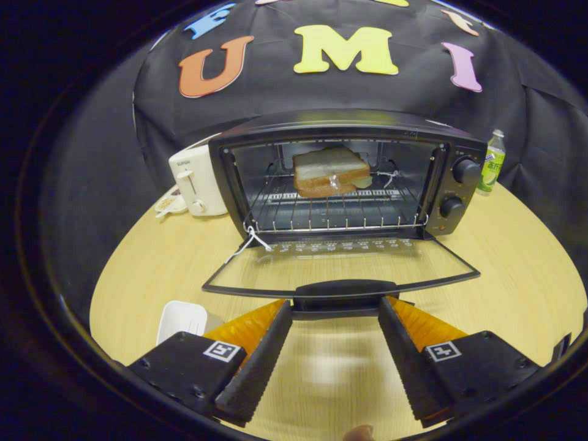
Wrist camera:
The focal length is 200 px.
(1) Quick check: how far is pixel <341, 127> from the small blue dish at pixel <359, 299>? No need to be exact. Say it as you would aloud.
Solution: Small blue dish not visible.
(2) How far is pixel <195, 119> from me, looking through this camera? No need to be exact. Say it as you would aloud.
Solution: Five hundred forty-seven millimetres.
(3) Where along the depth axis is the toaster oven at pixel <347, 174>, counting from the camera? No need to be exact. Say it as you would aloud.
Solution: Two hundred sixty-five millimetres.
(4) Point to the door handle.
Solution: <346, 290>
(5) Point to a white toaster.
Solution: <197, 181>
